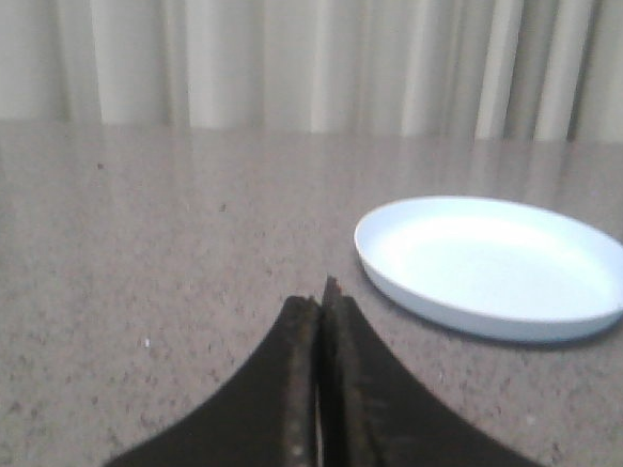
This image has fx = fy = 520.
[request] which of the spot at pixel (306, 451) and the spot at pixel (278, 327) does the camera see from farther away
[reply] The spot at pixel (278, 327).
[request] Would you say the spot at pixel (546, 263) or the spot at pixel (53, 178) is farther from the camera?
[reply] The spot at pixel (53, 178).
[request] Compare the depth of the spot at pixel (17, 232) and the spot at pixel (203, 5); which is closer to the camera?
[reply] The spot at pixel (17, 232).
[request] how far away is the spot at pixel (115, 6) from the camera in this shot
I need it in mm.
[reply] 695 millimeters.
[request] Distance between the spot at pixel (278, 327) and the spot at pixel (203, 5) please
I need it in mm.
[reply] 681 millimeters.
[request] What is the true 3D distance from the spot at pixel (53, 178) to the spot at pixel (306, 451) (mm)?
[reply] 532 millimeters.
